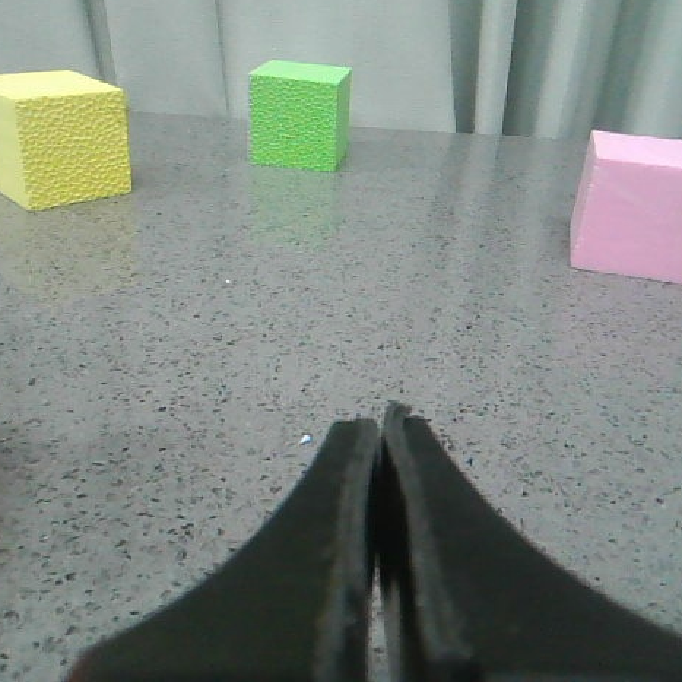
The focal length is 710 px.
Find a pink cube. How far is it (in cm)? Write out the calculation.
Position in the image: (650, 192)
Edge pixels: (639, 276), (660, 138)
Apparent size = √((660 − 639)² + (276 − 138)²) = 140 px
Actual size ≈ 7.5 cm
Distance from the camera = focal length × actual size / apparent size = 710 × 7.5 / 140 = 38.0 cm
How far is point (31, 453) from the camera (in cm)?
21.8
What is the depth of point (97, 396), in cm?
24.5
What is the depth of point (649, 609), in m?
0.183
